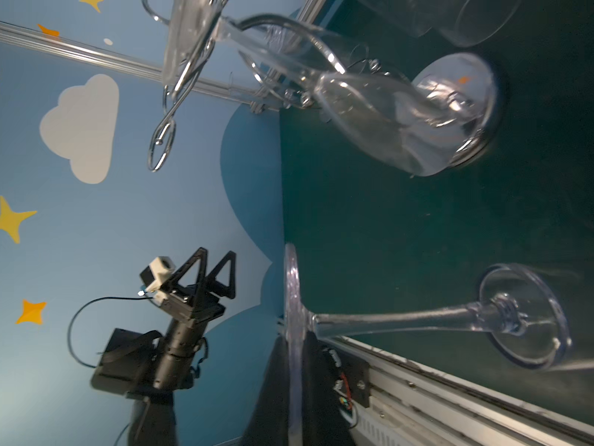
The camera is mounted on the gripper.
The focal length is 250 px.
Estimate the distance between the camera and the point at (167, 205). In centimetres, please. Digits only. 73.6
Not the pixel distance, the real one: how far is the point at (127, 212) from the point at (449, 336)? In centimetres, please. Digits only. 77.5
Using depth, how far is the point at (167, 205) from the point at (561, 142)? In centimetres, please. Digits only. 81.1
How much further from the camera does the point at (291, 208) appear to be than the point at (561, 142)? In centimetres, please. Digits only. 53.3
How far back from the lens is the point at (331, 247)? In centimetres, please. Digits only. 58.9
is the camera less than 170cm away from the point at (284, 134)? Yes
